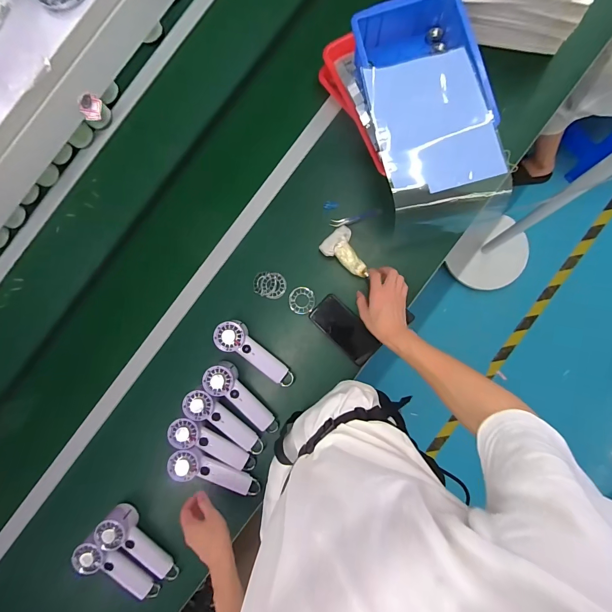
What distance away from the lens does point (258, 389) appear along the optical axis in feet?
2.446

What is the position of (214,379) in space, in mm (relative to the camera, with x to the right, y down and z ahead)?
(-192, 154, 695)

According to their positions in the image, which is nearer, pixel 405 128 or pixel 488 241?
pixel 405 128

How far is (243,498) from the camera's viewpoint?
0.712 meters

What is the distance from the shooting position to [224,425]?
2.333 feet

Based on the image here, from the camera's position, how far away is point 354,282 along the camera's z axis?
2.418ft

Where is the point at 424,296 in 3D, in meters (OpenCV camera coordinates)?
(0.505, -0.040, 1.418)

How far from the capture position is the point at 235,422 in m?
0.714

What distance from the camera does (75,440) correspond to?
2.556 feet

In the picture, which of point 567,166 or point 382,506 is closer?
point 382,506

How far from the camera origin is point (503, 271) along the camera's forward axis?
1.407 metres

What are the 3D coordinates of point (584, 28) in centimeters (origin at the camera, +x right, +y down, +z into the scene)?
(62.1, -61.9, 74.1)

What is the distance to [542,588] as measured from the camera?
0.483 ft

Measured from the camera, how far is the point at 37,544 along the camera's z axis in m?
0.783

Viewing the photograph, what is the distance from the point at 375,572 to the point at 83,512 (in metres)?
0.865

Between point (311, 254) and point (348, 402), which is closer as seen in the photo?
point (348, 402)

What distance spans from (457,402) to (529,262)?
1222mm

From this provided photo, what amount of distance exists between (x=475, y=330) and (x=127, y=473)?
4.381 ft

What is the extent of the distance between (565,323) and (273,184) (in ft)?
6.678

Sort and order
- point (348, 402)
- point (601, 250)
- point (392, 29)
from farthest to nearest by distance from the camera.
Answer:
1. point (601, 250)
2. point (392, 29)
3. point (348, 402)

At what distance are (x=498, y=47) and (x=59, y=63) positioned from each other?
2.852 feet

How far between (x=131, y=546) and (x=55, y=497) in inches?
9.56

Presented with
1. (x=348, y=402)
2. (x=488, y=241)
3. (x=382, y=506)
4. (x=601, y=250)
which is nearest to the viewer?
(x=382, y=506)
